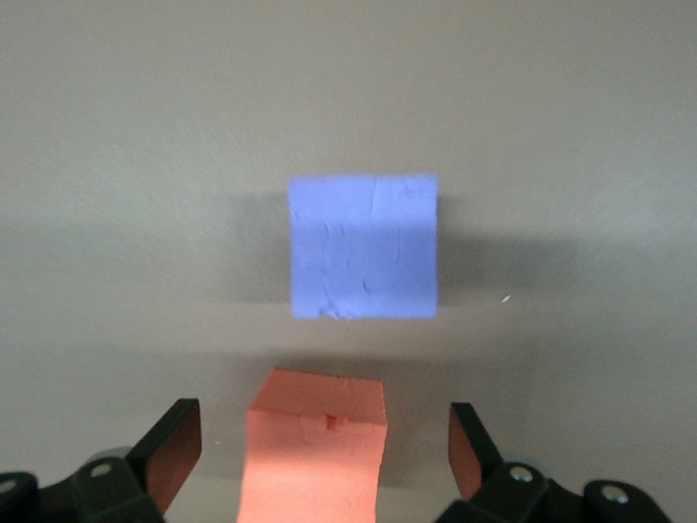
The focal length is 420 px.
**Question:** Estimate the camera's range to the orange block at <317, 451>. [millimetres] Digits only.
**Answer:** 183

**Question:** Find the distance between the surface at <47, 157> and the camera. [millimetres] Digits only.
**Answer:** 230

**Question:** What's the depth of the surface at <570, 215> in this frame? [millimetres] Digits only.
**Answer:** 233

**Question:** depth of the surface at <570, 232>
[millimetres] Digits only.
**Answer:** 234

**Question:** How far does the orange block at <317, 451> sit from the surface at <502, 146>? [millimetres] Digits only.
**Answer:** 182

**Question:** Looking at this photo, what's the depth of the surface at <155, 182>? [millimetres] Digits only.
**Answer:** 231

**Question:** The surface at <614, 494> is how far from the camera? [millimetres] Digits only.
**Answer:** 96

**Question:** how far away is the surface at <502, 146> from the camera in this shot
[millimetres] Digits only.
**Answer:** 230

